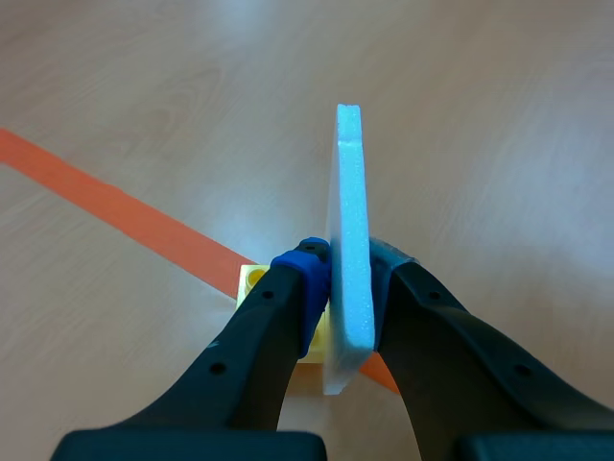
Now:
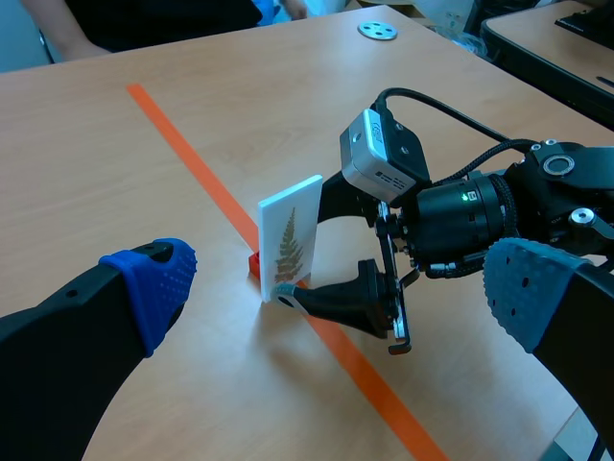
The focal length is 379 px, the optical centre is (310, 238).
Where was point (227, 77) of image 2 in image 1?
[77, 20]
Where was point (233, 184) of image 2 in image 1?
[158, 191]
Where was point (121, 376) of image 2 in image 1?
on the gripper
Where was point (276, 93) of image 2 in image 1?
[169, 17]
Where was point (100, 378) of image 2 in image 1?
on the gripper
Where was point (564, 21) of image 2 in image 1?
out of view
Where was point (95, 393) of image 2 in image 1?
on the gripper
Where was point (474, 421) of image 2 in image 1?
out of view
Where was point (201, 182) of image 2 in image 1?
[95, 212]
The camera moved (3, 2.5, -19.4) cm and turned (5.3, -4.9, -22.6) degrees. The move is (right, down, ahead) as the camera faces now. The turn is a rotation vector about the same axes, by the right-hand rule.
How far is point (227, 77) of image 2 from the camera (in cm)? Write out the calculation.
In image 1: (77, 20)
Lens distortion: small
With the camera's turn undone = (77, 20) rotated by (-5.3, 4.9, 22.6) degrees = (214, 11)
Parallax in y = 11 − 77 = -66 px
Pixels from centre = 11 − 238 = -227 px
Depth = (focal length × move down − pixels from centre × move ahead) ÷ parallax = (379 × 2.5 − (-227) × (-19.4)) ÷ (-66) = (947.5 − 4403.8) ÷ (-66) = -3456.3 ÷ (-66) = 52.4 cm
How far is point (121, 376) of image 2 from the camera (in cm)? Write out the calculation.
In image 1: it moves with the camera, so can't triangulate
Depth ≈ 8.6 cm
